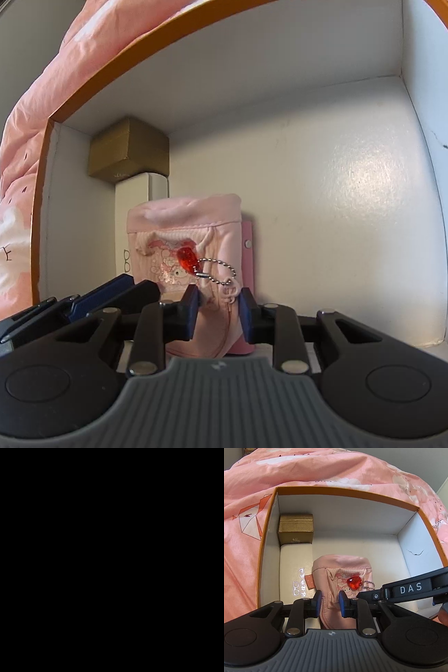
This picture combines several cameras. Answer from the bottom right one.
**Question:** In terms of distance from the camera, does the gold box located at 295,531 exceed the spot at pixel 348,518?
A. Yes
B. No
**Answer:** B. No

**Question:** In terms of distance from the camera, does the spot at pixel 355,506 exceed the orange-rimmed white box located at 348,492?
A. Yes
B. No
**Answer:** A. Yes

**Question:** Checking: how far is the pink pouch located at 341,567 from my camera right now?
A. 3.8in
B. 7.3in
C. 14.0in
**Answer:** B. 7.3in

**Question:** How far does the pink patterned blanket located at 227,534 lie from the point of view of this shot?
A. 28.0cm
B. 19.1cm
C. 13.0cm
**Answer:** B. 19.1cm

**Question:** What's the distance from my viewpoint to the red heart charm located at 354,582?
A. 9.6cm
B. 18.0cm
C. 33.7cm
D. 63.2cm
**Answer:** B. 18.0cm

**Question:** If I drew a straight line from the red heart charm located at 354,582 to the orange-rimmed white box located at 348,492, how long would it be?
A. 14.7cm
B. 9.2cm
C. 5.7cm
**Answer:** A. 14.7cm

